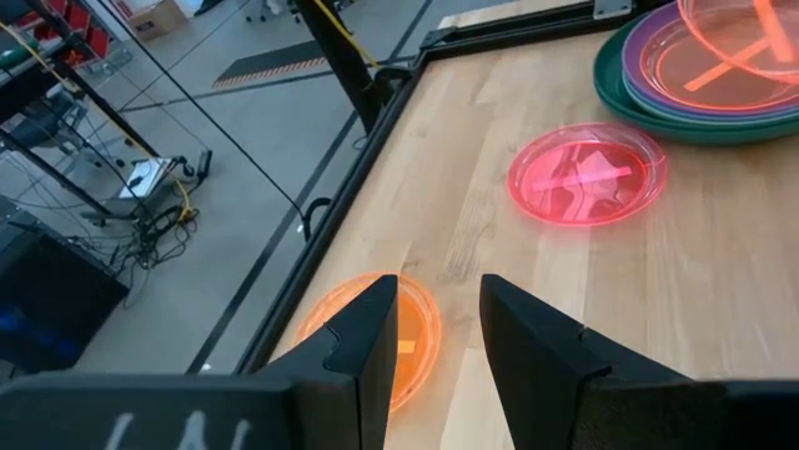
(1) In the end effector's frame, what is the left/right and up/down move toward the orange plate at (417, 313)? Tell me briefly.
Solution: Go 0.4 cm to the right and 16.3 cm down.
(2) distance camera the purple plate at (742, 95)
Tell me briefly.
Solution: About 38.3 cm from the camera.
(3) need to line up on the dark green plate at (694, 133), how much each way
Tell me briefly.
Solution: Shift it 27.4 cm to the right and 1.0 cm up.
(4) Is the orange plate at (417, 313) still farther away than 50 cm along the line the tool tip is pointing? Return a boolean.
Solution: false
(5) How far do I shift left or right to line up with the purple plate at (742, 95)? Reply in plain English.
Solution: Roughly 31.3 cm to the right for the purple plate at (742, 95).
